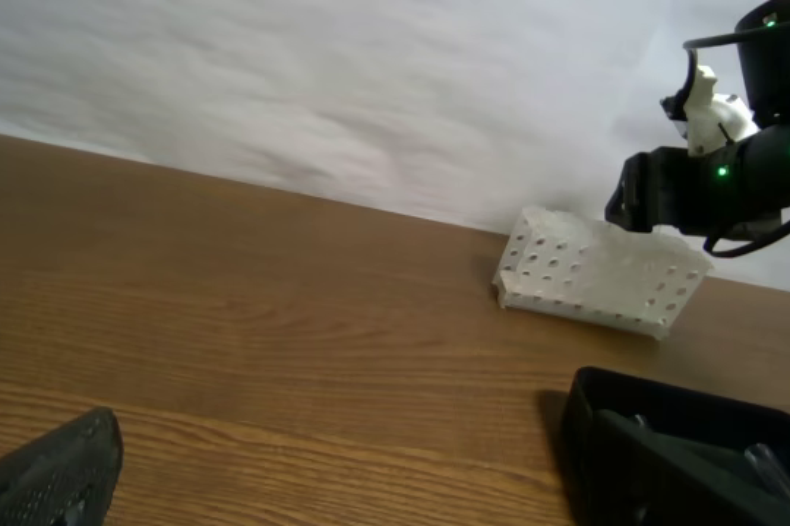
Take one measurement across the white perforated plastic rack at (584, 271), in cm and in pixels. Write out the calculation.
Physical size ≈ 18.1 cm
Edges: (505, 254), (692, 291)
Size in the image = √((692 - 505)² + (291 - 254)²) = 191 px
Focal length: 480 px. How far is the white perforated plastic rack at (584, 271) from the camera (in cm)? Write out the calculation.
Depth = focal length · physical size / size in the image = 480 · 18.1 / 191 = 45.5 cm
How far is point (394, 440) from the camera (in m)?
0.316
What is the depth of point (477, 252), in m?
0.589
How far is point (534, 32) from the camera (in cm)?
52.6
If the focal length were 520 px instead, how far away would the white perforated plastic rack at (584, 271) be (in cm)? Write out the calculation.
Depth = focal length · physical size / size in the image = 520 · 18.1 / 191 = 49.3 cm
